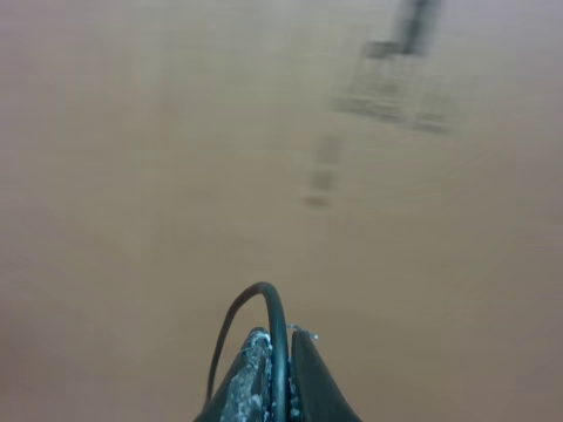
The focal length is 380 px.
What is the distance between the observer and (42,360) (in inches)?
20.97

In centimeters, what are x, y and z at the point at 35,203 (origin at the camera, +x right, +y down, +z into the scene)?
(-28.3, -0.9, 44.0)

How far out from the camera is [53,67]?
0.379 meters

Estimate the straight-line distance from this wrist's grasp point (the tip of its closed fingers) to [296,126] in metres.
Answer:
0.297

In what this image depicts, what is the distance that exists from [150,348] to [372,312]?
28.9cm

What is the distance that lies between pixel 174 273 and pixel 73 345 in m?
0.199

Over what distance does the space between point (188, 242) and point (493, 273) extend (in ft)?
1.087

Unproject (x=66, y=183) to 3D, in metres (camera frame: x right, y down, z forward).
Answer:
(-0.239, -0.031, 0.424)

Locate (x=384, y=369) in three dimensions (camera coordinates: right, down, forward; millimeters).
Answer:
(125, 194, 461)

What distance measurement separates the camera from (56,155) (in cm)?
41.3

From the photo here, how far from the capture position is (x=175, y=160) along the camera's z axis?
397 millimetres

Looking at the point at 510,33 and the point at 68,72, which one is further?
the point at 68,72

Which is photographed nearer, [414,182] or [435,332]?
[414,182]

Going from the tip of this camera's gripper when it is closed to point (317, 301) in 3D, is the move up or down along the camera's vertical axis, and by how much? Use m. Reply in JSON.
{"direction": "down", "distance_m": 0.070}

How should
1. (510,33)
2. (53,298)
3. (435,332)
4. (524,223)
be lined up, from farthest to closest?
(53,298) > (435,332) > (524,223) > (510,33)

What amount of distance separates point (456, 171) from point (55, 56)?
0.409 m

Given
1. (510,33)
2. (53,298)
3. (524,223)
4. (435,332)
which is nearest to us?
(510,33)

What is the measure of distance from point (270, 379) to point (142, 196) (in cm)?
37.9

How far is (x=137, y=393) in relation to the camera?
0.532 meters

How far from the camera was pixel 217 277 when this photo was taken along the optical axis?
0.443 m

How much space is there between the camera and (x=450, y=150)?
1.179 ft

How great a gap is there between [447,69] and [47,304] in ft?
1.766

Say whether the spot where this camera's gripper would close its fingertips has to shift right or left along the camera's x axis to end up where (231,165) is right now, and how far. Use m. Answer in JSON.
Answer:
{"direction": "left", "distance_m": 0.052}

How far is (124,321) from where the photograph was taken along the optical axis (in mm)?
487

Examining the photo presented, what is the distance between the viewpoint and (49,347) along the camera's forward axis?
0.522m

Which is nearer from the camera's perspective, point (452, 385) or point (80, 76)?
point (80, 76)

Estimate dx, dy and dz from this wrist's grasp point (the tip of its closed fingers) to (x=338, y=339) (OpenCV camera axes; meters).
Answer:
(0.067, 0.119, 0.358)
